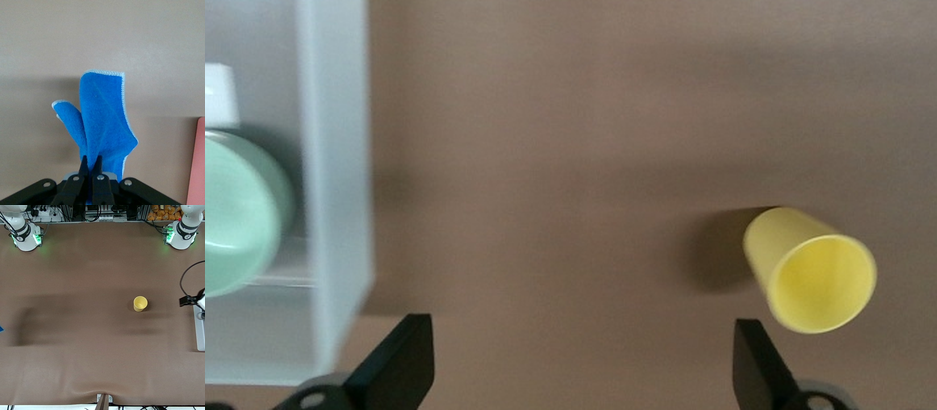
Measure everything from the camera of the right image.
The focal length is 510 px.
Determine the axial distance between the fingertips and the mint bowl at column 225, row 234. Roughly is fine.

About 22 centimeters, forward only.

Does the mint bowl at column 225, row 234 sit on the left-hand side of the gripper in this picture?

Yep.

